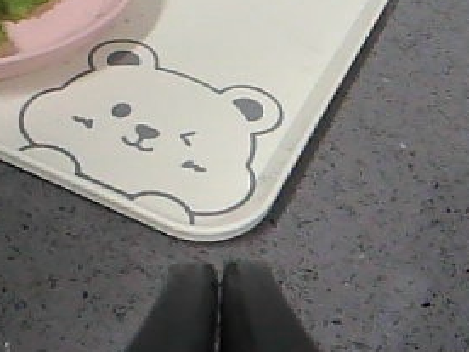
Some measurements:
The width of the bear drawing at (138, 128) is 0.106 meters.
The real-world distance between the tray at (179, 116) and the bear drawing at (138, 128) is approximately 0.022 meters.
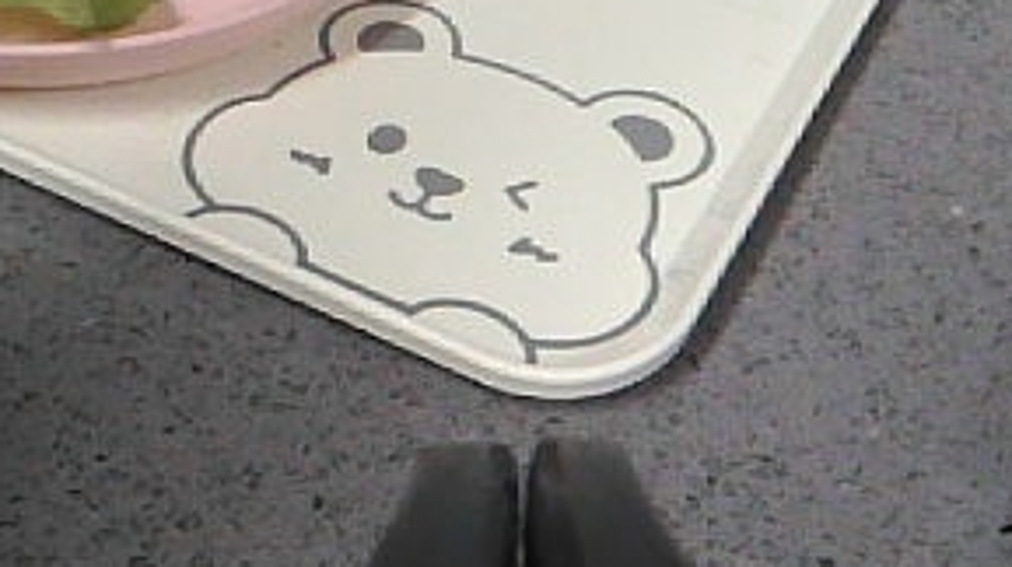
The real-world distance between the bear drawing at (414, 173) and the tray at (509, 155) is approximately 0.024 meters.
